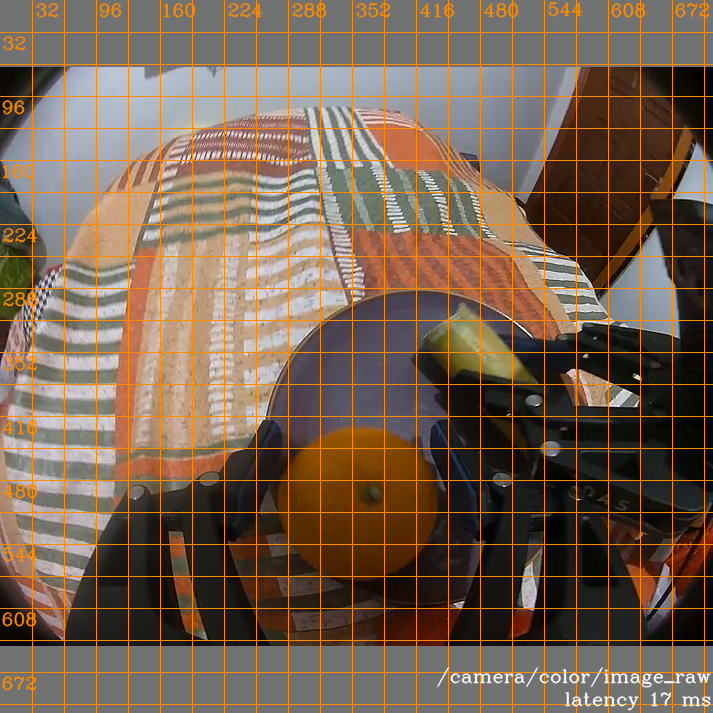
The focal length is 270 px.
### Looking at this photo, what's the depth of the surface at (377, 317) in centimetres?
about 17.2 centimeters

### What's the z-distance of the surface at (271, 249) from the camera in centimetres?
about 21.5 centimeters

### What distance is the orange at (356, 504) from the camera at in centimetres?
about 8.4 centimeters

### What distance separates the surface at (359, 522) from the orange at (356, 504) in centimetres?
about 0.7 centimeters

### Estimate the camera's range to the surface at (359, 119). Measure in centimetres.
about 36.2 centimeters

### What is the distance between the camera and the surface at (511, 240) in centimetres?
about 30.2 centimeters

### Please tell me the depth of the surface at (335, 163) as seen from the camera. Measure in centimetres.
about 28.7 centimeters

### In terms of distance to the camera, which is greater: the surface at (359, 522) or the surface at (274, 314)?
the surface at (274, 314)

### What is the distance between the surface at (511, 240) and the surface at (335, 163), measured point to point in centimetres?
about 25.1 centimeters

